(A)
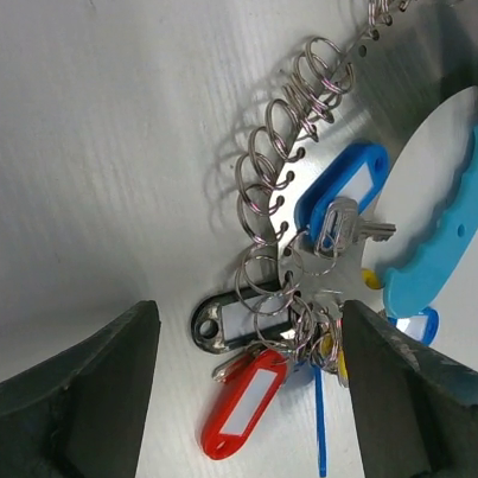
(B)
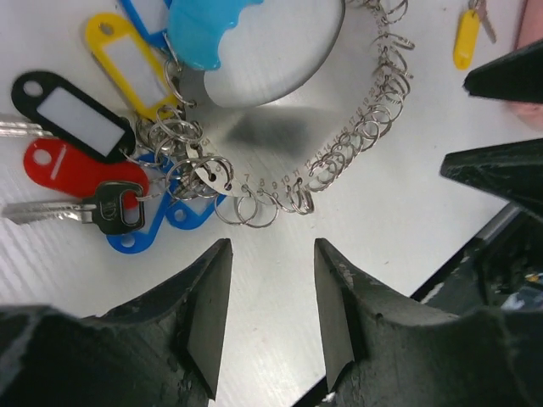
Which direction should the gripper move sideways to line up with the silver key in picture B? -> left
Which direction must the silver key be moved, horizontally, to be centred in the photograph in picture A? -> left
